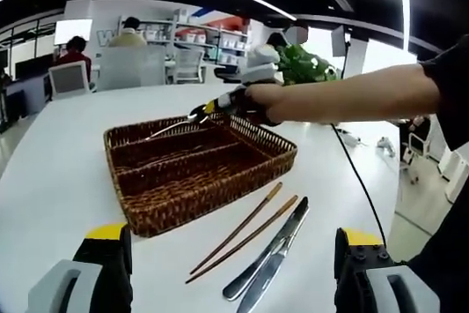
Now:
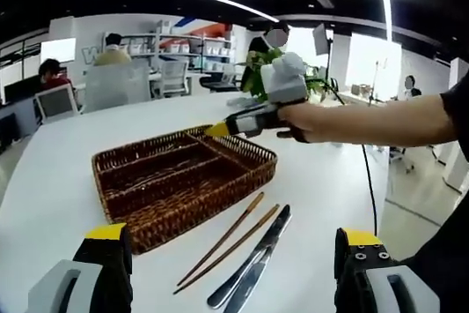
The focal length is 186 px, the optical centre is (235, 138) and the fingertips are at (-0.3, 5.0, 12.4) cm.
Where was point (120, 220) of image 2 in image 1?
[131, 199]
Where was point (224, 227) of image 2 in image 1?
[242, 214]
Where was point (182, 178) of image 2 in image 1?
[200, 160]
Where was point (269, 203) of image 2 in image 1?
[288, 193]
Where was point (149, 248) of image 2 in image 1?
[161, 230]
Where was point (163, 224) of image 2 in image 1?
[180, 205]
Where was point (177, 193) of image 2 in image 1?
[193, 176]
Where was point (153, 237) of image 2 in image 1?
[167, 219]
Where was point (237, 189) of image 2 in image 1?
[257, 175]
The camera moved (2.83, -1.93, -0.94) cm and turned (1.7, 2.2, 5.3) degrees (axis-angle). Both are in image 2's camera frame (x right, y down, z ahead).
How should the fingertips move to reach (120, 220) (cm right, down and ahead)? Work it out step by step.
Same point in image 1: (131, 199)
Lens distortion: too large to triangulate
Estimated depth ≈ 23.4 cm
Right of the camera ≈ -18.3 cm
Down from the camera ≈ 13.1 cm
From the fingertips = (right, down, depth) - fingertips = (-18.3, 13.1, 23.4) - (-0.3, 5.0, 12.4) = (-18.0, 8.1, 11.0) cm
Between the fingers? no
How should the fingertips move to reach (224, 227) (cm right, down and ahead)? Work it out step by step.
Same point in image 1: (242, 214)
Lens distortion: too large to triangulate
Estimated depth ≈ 26.5 cm
Right of the camera ≈ -1.7 cm
Down from the camera ≈ 13.9 cm
From the fingertips = (right, down, depth) - fingertips = (-1.7, 13.9, 26.5) - (-0.3, 5.0, 12.4) = (-1.4, 8.9, 14.1) cm
Between the fingers? no
